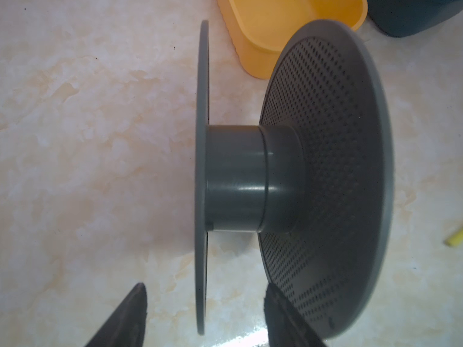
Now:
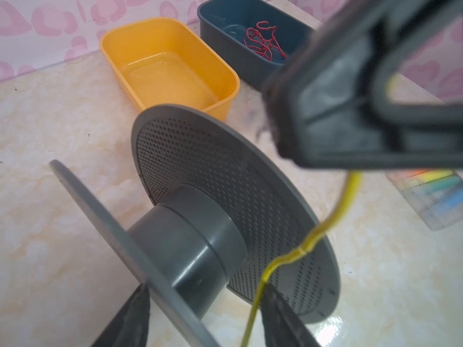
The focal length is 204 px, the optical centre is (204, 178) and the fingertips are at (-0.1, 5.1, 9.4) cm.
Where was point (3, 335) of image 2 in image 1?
[92, 204]
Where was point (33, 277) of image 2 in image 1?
[115, 168]
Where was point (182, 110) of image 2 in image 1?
[347, 36]
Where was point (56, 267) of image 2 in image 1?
[134, 166]
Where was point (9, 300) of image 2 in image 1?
[98, 179]
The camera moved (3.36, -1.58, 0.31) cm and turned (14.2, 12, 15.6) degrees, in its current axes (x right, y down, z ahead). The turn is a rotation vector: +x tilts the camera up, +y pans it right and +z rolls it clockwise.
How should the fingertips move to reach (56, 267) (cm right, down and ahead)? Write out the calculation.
In image 1: (134, 166)
Lens distortion: small
Without the rotation = (134, 166) rotated by (-14.2, -12, -15.6) degrees = (86, 247)
Shift in x = 86 - 56 = 30 px
Pixels from centre = 86 - 204 = -118 px
Depth = (focal length * move right - pixels from centre * move ahead) / shift = (204 * 3.36 - (-118) * 0.31) / 30 = (685.44 - (-36.58)) / 30 = 722.02 / 30 = 24.1 cm
Right of the camera ≈ -17.4 cm
Down from the camera ≈ 9.8 cm
Offset = (right, down, depth) - fingertips = (-17.4, 9.8, 24.1) - (-0.1, 5.1, 9.4) = (-17.3, 4.7, 14.7) cm
Between the fingers? no
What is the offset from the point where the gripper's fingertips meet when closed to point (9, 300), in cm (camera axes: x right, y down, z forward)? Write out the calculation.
In image 1: (98, 179)
Lens distortion: small
Without the rotation = (98, 179) rotated by (-14.2, -12, -15.6) degrees = (41, 276)
Shift in x = 41 - 9 = 32 px
Pixels from centre = 41 - 204 = -163 px
Depth = (focal length * move right - pixels from centre * move ahead) / shift = (204 * 3.36 - (-163) * 0.31) / 32 = (685.44 - (-50.53)) / 32 = 735.97 / 32 = 23.0 cm
Right of the camera ≈ -22.0 cm
Down from the camera ≈ 12.9 cm
Offset = (right, down, depth) - fingertips = (-22.0, 12.9, 23.0) - (-0.1, 5.1, 9.4) = (-21.9, 7.8, 13.6) cm
Between the fingers? no
